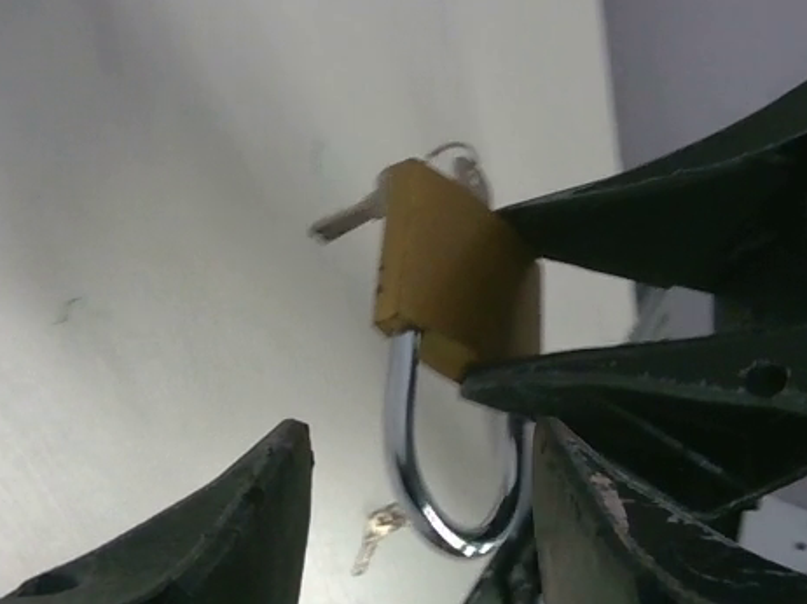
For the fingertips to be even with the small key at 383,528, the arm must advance 97 millimetres.
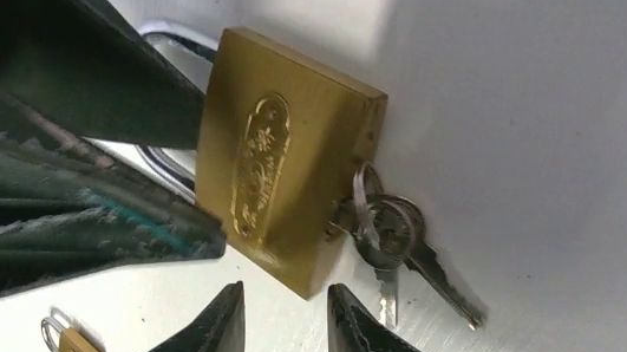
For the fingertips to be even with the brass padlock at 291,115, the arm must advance 27 millimetres.
